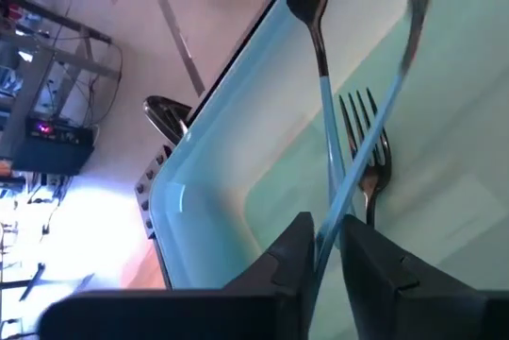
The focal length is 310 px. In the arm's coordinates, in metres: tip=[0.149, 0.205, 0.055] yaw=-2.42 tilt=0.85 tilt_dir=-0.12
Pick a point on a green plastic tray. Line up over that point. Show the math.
Green plastic tray: pixel (197, 179)
Going straight down, the gripper lands at: (392, 233)
Gap right in the image: about -0.112 m
Gap up in the image: about 0.037 m
Image right, in the arm's axes = (cos(yaw), sin(yaw)) = (cos(-2.42), sin(-2.42)) = (-0.751, -0.661)
Image up, in the arm's axes = (-sin(yaw), cos(yaw)) = (0.661, -0.751)
Move = gap right * image right + gap up * image up = -0.112 * (-0.751, -0.661) + 0.037 * (0.661, -0.751) = (0.109, 0.046) m
New position = tip + move = (0.149, 0.205) + (0.109, 0.046) = (0.258, 0.251) m
Distance to move = sqrt(0.109^2 + 0.046^2) = 0.118 m
Already lined up (within 0.02 m)? 0.118 >= 0.02, so no
